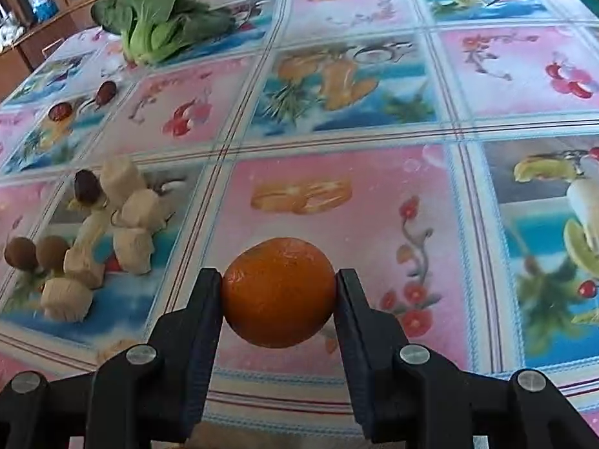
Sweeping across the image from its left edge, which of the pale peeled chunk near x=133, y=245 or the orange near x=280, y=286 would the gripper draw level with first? the pale peeled chunk
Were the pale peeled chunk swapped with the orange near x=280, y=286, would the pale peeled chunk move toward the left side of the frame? no
